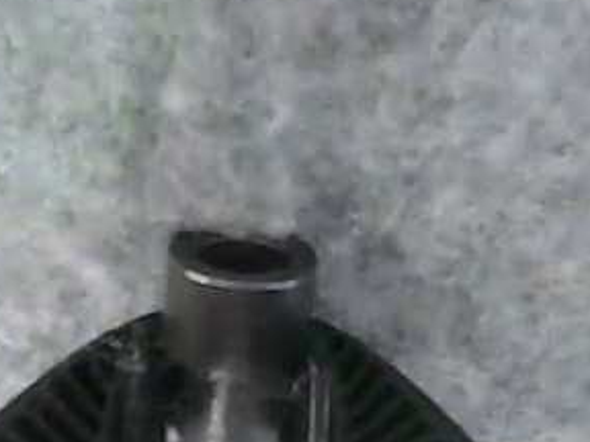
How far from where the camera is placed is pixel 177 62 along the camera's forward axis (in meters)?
0.111

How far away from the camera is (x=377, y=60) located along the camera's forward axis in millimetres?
110

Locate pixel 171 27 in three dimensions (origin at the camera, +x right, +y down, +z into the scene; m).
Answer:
(-0.015, -0.023, 0.109)

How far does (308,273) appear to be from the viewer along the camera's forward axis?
10.9 centimetres

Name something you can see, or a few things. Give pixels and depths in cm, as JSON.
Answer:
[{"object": "dark metal sleeve", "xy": [232, 361], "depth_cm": 10.6}]

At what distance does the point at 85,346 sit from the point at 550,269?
0.060 meters

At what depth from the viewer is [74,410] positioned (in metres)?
0.105

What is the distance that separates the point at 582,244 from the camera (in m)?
0.118

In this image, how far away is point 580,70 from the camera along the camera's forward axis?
0.109 m

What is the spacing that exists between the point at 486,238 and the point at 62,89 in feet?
0.185

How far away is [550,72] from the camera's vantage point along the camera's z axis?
11.0cm

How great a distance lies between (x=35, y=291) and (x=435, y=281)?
53 mm

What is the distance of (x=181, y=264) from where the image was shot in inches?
4.17

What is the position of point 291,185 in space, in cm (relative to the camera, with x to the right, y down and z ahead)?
(0.0, -0.5, 11.6)

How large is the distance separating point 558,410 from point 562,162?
0.036 m
